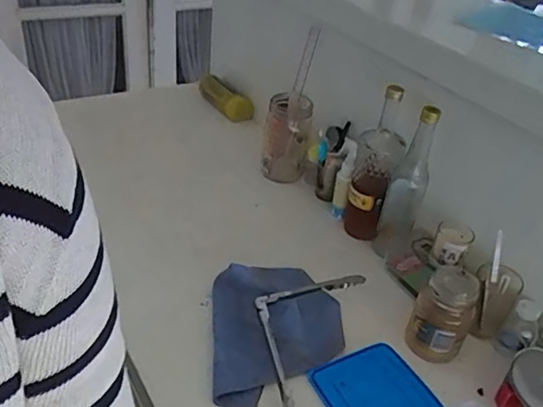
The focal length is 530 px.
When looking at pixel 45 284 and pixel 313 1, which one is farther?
pixel 313 1

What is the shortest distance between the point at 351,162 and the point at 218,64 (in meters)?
0.565

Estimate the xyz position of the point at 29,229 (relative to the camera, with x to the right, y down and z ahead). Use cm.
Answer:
(-10.5, 1.1, 23.1)

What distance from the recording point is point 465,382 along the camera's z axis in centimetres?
73.8

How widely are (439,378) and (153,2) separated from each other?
5.774 ft

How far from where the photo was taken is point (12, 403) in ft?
0.793

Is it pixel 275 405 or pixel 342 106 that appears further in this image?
pixel 342 106

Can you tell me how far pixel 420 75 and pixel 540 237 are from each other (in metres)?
0.281

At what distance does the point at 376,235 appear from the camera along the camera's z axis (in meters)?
0.939

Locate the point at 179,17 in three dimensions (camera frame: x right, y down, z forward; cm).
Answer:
(-36.1, -73.2, 210.3)

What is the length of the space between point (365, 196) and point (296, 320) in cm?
25.5

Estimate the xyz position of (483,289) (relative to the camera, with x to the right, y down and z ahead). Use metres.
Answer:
(0.297, 0.120, 0.747)

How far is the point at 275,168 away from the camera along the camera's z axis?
108.5 centimetres

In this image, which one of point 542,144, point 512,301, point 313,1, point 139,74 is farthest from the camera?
point 139,74

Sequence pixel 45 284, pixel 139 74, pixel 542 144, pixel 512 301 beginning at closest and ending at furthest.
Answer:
pixel 45 284 < pixel 542 144 < pixel 512 301 < pixel 139 74

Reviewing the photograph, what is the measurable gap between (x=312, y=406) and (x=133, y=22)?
1719mm

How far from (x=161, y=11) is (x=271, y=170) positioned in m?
1.327

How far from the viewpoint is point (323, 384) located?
0.702m

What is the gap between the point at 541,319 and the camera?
0.724m

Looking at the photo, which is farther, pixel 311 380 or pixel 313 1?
pixel 313 1

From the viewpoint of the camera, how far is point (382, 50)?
33.15 inches

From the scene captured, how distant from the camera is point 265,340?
729 millimetres

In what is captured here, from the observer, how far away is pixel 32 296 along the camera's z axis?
0.240m
